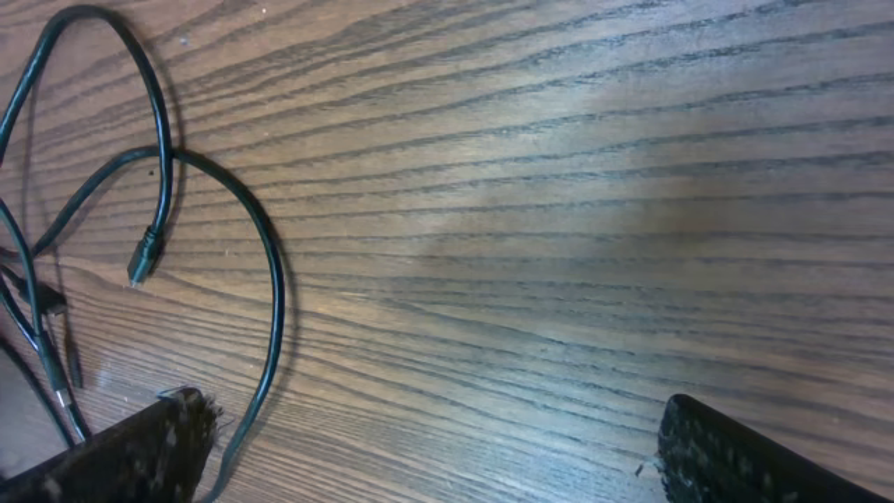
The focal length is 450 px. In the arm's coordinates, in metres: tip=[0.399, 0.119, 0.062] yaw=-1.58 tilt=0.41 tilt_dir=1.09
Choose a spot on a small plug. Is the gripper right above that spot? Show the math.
Small plug: at (144, 259)
Spot straight below the gripper: (515, 305)
Error right in the picture ≈ -0.182 m
Error up in the picture ≈ -0.003 m
Picture right, in the arm's axes = (cos(yaw), sin(yaw)) = (cos(-1.58), sin(-1.58)) = (-0.009, -1.000)
Picture up, in the arm's axes = (-sin(yaw), cos(yaw)) = (1.000, -0.009)
Move = error right × picture right + error up × picture up = -0.182 × (-0.009, -1.000) + (-0.003) × (1.000, -0.009) = (-0.001, 0.182) m
Target = tip + move = (0.399, 0.119) + (-0.001, 0.182) = (0.398, 0.301) m
Length of the move = √((-0.001)² + 0.182²) = 0.182 m
Lined up (within 0.02 m)? 0.182 ≥ 0.02, so no
